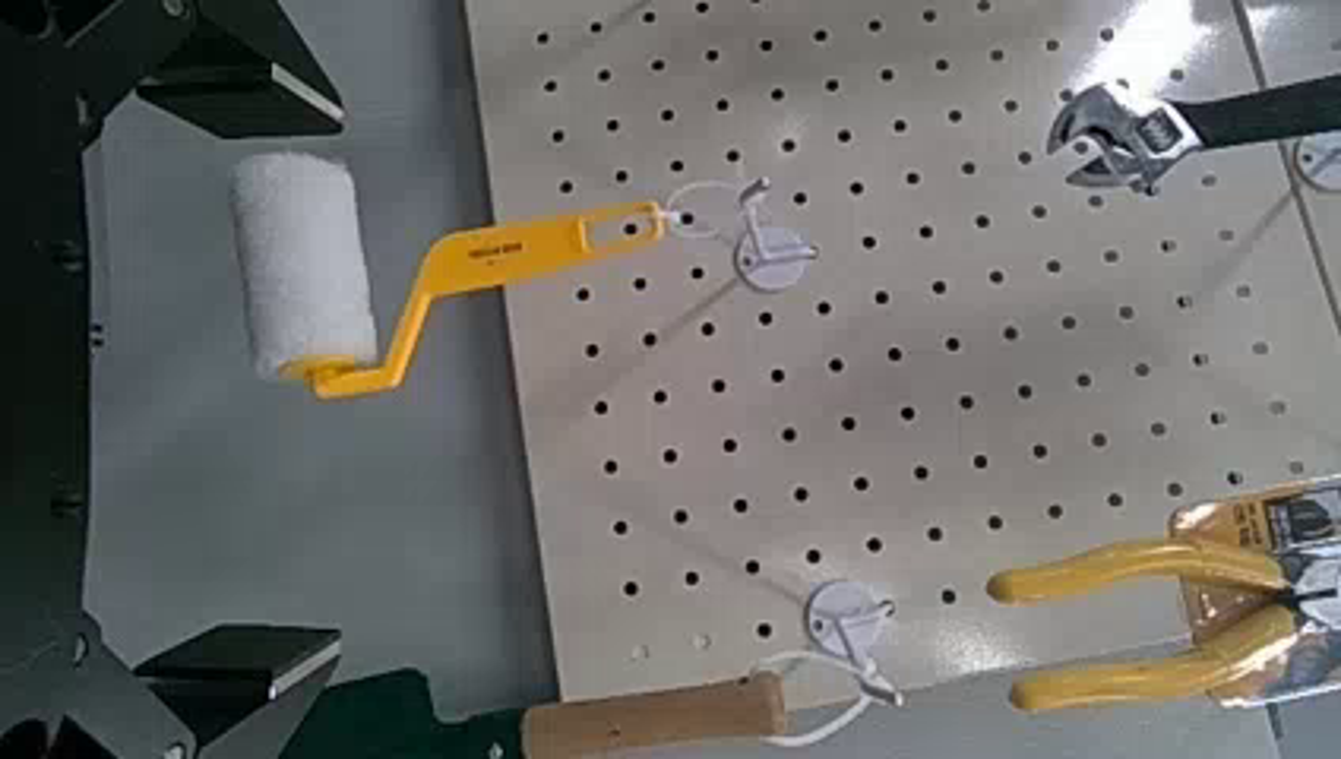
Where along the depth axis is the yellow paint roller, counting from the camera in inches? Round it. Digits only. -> 10
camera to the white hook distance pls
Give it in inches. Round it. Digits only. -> 12
